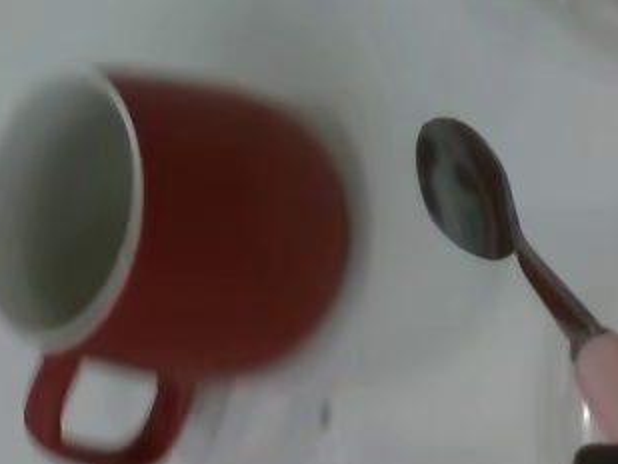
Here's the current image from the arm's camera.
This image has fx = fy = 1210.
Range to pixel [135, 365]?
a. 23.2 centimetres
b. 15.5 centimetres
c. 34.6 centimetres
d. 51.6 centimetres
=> c. 34.6 centimetres
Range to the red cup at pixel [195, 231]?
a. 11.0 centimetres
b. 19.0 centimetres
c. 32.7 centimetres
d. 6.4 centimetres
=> c. 32.7 centimetres
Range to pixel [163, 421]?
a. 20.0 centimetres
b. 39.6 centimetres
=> b. 39.6 centimetres
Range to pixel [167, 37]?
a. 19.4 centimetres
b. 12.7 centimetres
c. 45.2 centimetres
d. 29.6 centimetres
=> c. 45.2 centimetres
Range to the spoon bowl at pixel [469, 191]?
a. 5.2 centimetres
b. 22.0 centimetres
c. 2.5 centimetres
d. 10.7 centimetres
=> b. 22.0 centimetres
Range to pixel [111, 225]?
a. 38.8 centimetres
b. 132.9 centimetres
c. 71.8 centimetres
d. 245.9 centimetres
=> a. 38.8 centimetres
